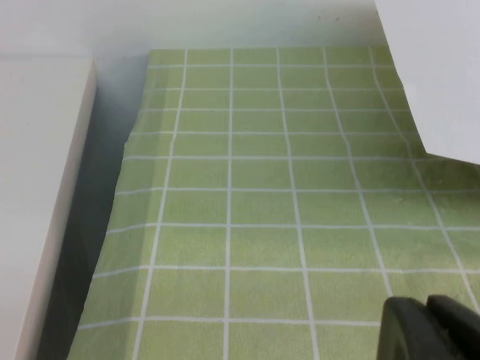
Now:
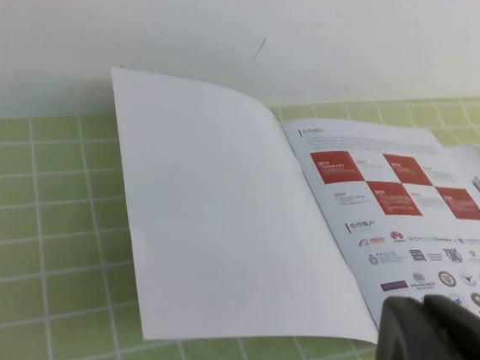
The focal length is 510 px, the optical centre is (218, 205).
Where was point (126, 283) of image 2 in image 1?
[376, 174]
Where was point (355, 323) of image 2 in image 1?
out of view
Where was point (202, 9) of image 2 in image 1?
out of view
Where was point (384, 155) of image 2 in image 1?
out of view
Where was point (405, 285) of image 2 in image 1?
out of view
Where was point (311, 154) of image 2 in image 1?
out of view
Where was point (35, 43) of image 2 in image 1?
out of view
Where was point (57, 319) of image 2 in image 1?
[304, 192]
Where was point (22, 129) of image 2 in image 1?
[269, 57]
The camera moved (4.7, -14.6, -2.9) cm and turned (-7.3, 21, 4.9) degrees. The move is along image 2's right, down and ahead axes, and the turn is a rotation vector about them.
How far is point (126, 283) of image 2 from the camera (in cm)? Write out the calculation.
Match in image 1: (376, 174)
Lens distortion: small
Without the rotation = (376, 174) rotated by (7.3, -21, -4.9) degrees = (179, 105)
Parallax in y = 105 - 283 = -178 px
Pixels from centre = 105 - 205 = -100 px
Depth = (focal length * move down - pixels from centre * move ahead) / parallax = (510 * (-14.6) - (-100) * (-2.9)) / (-178) = (-7446 - 290) / (-178) = -7736 / (-178) = 43.5 cm
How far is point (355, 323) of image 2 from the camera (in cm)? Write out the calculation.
Match in image 1: out of view, so can't triangulate
Depth by eye: about 41.5 cm
